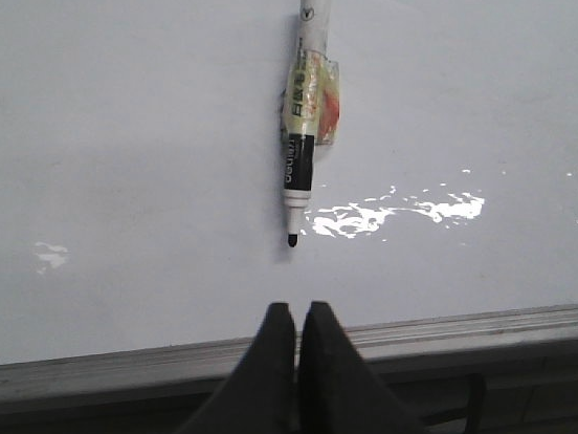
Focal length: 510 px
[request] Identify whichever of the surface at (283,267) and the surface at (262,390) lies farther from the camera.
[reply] surface at (283,267)
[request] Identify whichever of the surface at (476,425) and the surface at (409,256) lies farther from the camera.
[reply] surface at (476,425)
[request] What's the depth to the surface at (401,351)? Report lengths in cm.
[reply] 28.1
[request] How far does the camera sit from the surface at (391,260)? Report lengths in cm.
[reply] 28.2
